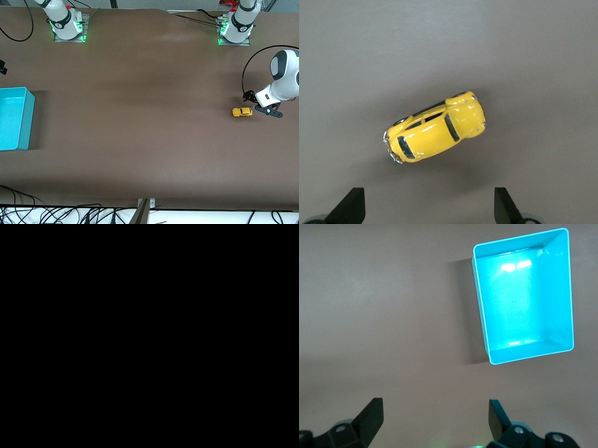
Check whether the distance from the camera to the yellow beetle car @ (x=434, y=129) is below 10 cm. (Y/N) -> N.
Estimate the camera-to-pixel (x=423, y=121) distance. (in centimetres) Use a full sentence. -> Pixel (x=423, y=121) has a depth from the camera of 21.7 cm.
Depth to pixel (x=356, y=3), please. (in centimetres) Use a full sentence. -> Pixel (x=356, y=3) sits 20.9 cm from the camera.
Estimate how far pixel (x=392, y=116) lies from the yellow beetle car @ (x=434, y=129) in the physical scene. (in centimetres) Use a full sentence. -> The segment joining the yellow beetle car @ (x=434, y=129) and pixel (x=392, y=116) has a length of 5.7 cm.
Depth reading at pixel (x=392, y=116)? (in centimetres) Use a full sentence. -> The camera is separated from pixel (x=392, y=116) by 24.0 cm.
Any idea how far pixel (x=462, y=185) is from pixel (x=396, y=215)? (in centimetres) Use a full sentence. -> Pixel (x=462, y=185) and pixel (x=396, y=215) sit about 8.8 cm from each other.
